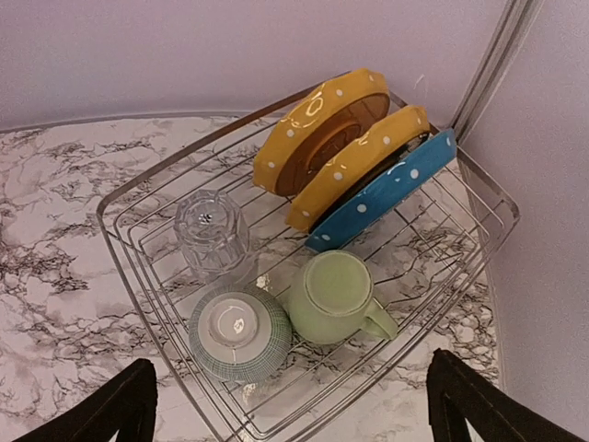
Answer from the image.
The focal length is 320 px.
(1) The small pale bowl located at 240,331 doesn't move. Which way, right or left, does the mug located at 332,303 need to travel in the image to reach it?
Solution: Left
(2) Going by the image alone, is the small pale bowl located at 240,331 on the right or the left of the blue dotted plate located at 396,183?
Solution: Left
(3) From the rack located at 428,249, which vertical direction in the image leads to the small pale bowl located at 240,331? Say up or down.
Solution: Down
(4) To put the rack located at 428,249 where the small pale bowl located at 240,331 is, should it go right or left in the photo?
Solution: Left
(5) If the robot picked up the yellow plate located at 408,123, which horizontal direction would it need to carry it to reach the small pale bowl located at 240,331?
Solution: Left
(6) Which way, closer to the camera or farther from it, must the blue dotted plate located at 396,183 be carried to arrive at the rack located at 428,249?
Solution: Farther
